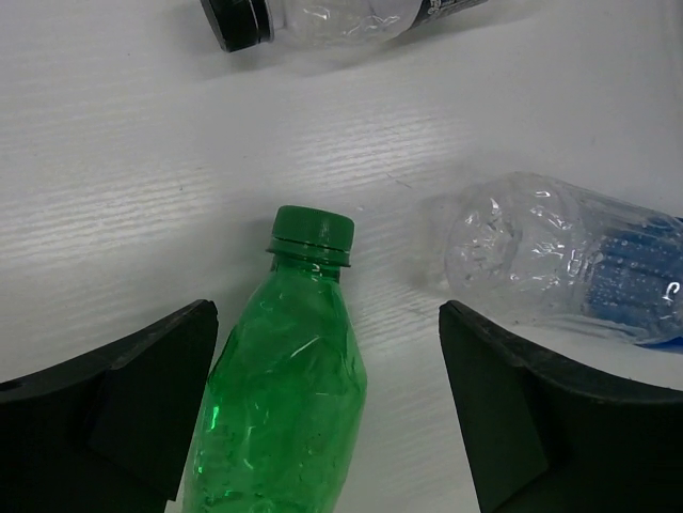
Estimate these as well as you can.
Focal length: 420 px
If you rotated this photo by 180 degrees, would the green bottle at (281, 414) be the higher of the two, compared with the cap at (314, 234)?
Yes.
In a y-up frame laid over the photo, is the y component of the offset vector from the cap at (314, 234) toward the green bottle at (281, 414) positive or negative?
Negative.
